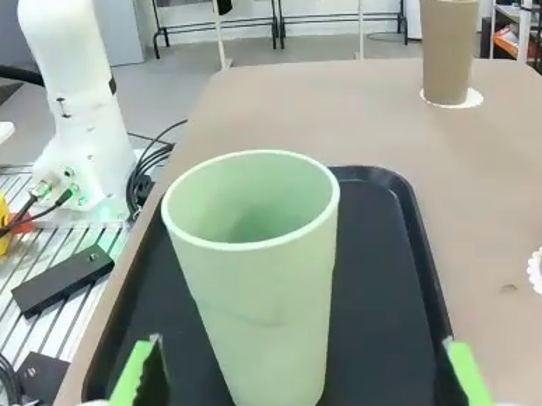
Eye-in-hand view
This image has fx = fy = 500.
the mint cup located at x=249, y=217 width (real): 7.4 cm.
